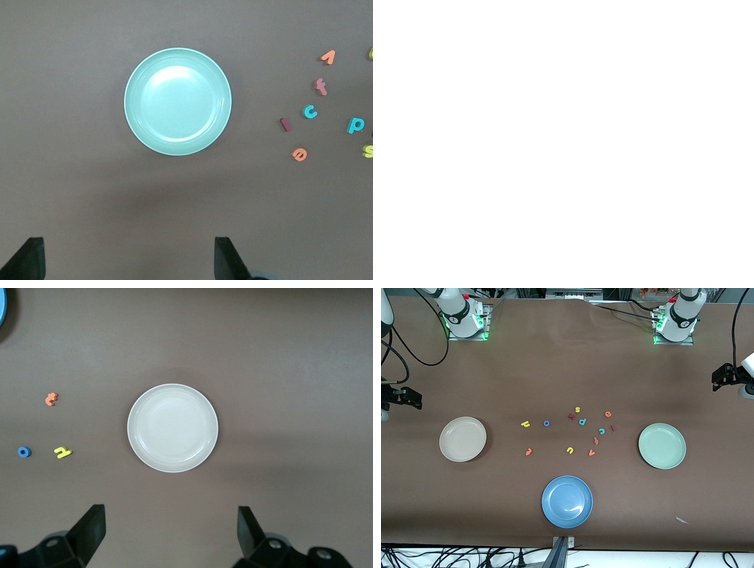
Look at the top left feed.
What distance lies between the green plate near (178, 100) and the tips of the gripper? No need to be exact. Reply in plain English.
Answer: roughly 16 in
